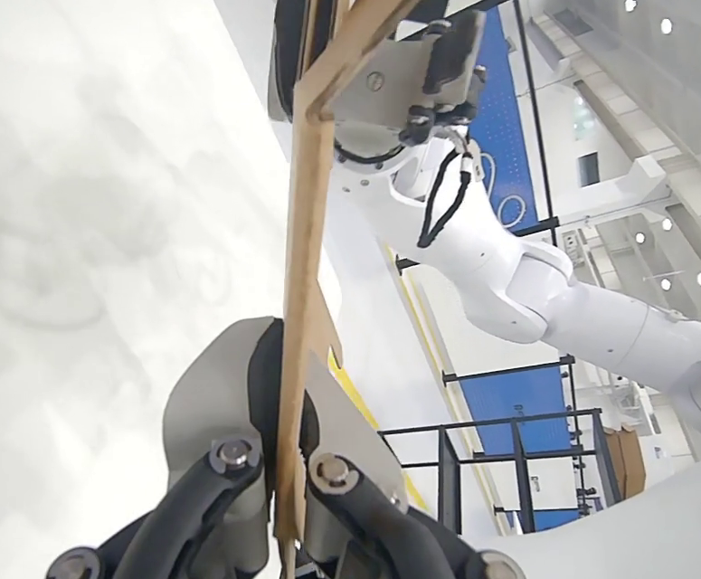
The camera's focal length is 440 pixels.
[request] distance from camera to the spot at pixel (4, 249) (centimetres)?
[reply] Somewhere near 23.5 centimetres.
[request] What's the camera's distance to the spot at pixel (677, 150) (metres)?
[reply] That's 5.281 metres.
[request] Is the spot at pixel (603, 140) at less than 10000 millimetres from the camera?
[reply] Yes.
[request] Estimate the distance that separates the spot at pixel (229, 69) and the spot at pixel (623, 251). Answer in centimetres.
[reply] It's about 606.5 centimetres.
